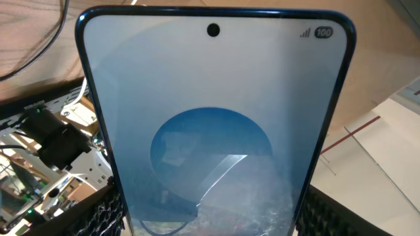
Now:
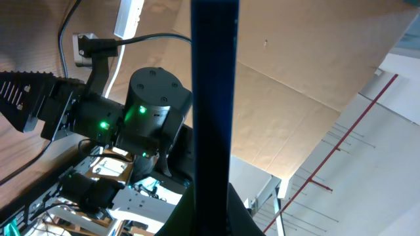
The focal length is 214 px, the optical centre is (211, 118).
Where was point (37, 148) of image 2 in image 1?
[8, 66]
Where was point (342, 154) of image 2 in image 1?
hidden
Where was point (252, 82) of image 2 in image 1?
hidden
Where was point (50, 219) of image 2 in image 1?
[1, 151]
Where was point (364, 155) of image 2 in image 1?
[324, 179]
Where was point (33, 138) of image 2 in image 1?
[6, 53]
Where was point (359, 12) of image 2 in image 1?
[383, 45]
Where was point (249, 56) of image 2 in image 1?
hidden
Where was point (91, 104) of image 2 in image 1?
moved
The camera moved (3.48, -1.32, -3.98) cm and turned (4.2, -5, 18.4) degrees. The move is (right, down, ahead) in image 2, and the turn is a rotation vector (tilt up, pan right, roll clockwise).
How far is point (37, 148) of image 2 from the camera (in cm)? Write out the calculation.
Same point in image 1: (8, 66)
Lens distortion: small
Corrected for the turn = (8, 66) rotated by (-4.2, 5, -18.4) degrees = (38, 144)
Shift in y = 144 - 148 = -4 px, too small to triangulate
Estimated depth ≈ 40.4 cm
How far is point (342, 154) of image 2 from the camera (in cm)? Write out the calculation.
Same point in image 1: hidden, so can't triangulate
Estimated depth ≈ 318.9 cm
